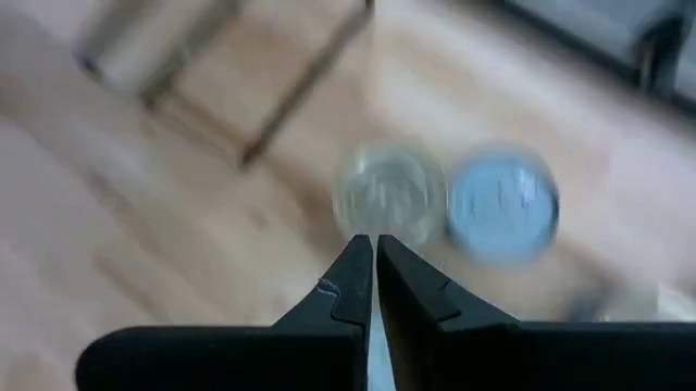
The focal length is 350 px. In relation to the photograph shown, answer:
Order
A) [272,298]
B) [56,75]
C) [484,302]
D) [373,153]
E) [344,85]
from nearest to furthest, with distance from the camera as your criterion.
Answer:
1. [484,302]
2. [373,153]
3. [272,298]
4. [344,85]
5. [56,75]

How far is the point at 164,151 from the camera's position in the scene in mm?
332

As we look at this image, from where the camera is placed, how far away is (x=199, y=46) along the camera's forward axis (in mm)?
349

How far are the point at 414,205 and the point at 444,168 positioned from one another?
64 mm

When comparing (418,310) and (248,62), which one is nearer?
(418,310)

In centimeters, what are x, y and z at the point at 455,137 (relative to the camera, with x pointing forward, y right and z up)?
(31.1, 9.6, 5.0)

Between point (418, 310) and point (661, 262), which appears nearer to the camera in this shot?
point (418, 310)

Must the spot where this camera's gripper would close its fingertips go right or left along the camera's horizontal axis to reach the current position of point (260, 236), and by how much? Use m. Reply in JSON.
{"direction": "left", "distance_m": 0.085}

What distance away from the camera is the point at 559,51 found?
0.314 m

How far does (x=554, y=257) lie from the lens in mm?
286

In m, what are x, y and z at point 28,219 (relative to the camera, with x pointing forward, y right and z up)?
(0.331, -0.299, -0.024)

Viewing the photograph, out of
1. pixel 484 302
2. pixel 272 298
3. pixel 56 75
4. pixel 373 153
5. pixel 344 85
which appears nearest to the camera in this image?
pixel 484 302

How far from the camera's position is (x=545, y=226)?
0.857 ft

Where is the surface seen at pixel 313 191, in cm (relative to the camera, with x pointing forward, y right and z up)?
(31.3, -2.8, 0.2)

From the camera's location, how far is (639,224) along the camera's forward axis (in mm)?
285

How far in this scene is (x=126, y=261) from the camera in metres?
0.316

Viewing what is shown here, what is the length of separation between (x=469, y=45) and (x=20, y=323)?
47.7 centimetres

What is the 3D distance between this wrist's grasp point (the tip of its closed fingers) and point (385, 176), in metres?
0.163

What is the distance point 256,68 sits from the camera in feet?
1.111

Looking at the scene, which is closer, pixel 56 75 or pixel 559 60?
pixel 559 60

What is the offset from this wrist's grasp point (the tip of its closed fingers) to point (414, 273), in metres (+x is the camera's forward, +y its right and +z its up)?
(-0.031, 0.005, 0.001)

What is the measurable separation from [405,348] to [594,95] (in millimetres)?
329

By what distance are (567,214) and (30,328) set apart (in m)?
0.474

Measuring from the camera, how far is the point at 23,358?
1.012 feet

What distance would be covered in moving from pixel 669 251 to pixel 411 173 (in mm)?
218

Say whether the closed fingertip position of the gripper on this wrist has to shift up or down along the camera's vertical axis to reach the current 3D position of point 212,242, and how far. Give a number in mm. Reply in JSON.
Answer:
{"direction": "down", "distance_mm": 24}

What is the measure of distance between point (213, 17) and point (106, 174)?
7.29 inches
